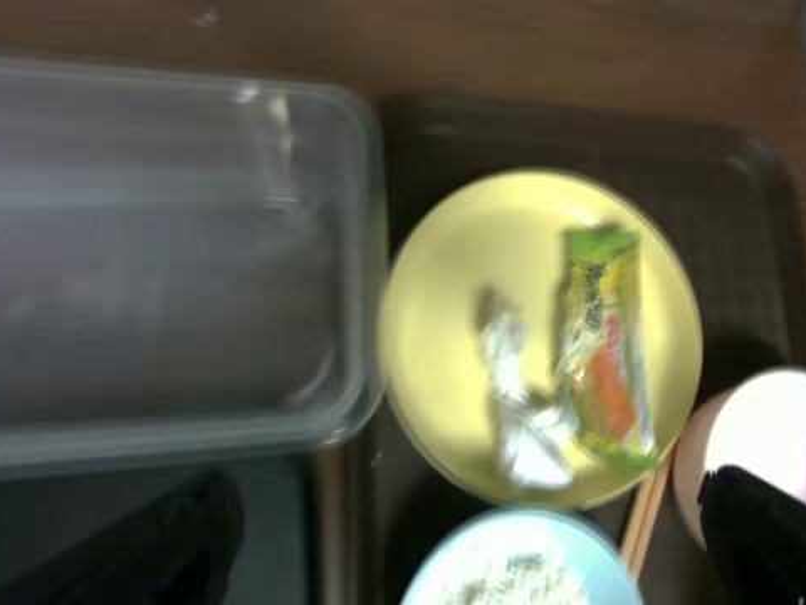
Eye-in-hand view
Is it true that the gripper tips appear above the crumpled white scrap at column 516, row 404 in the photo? No.
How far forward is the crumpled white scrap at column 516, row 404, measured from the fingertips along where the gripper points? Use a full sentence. The crumpled white scrap at column 516, row 404 is 6.7 inches ahead.
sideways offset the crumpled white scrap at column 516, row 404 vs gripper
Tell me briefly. Estimate: 1.0 inches right.
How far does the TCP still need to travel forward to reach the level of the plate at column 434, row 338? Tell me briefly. Around 7.5 inches to go.
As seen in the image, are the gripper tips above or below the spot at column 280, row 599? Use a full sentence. In the image, the gripper tips are above the spot at column 280, row 599.
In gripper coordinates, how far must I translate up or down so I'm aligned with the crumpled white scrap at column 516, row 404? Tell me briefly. Move 4.2 inches down.
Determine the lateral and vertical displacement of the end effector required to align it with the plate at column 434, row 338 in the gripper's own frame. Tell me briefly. Shift 0.7 inches left and 3.1 inches down.
